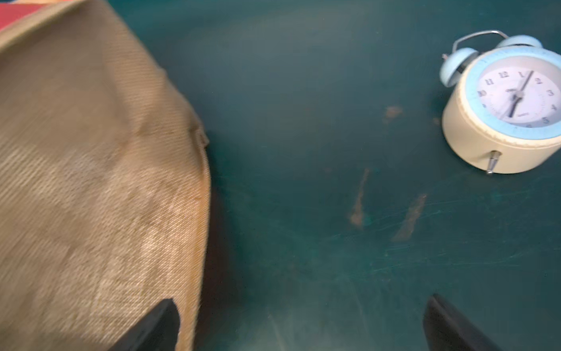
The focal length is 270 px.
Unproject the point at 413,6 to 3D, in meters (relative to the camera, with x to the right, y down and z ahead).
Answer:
(0.157, -0.185, 0.307)

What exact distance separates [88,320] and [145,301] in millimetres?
33

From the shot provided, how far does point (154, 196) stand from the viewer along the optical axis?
215 millimetres

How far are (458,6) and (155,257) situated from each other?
38.3 cm

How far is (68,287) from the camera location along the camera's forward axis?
15.4 cm

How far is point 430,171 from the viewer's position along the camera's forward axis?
0.778 ft

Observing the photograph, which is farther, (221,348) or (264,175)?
(264,175)

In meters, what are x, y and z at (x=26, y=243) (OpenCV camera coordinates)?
(-0.129, 0.032, 0.143)

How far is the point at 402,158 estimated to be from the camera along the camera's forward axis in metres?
0.25

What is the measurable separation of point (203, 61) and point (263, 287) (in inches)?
11.27

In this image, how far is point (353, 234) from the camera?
23.7 cm

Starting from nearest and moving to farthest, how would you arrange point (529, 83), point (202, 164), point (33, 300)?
point (33, 300) < point (529, 83) < point (202, 164)

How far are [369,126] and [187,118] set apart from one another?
18.4cm

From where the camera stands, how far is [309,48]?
1.073 ft

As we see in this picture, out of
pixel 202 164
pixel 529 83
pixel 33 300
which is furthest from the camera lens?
pixel 202 164

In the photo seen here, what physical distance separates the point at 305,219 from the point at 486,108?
167 millimetres

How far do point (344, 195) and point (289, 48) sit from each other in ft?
0.63

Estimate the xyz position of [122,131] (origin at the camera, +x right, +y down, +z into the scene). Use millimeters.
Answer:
(-117, -31, 205)

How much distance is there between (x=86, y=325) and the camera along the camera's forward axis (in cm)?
15.5

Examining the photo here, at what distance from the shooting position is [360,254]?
23.0 cm

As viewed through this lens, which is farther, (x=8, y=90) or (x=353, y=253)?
(x=353, y=253)

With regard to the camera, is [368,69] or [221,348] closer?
[221,348]

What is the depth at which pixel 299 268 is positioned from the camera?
0.24 metres
